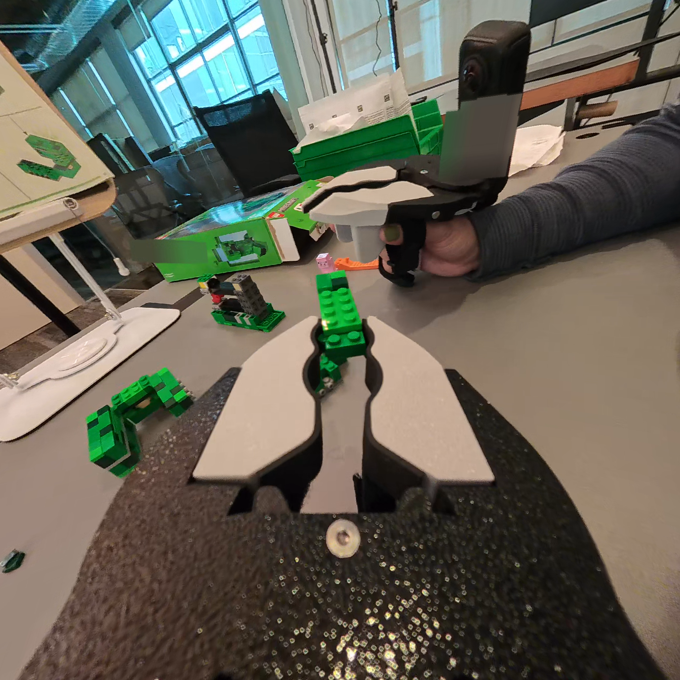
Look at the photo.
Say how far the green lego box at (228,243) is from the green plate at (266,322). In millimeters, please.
219
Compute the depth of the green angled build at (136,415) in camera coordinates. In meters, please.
0.246
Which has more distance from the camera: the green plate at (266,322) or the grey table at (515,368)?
green plate
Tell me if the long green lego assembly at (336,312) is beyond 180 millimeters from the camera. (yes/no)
no
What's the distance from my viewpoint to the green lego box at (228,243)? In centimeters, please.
46.4
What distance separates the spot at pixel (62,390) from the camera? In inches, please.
13.1
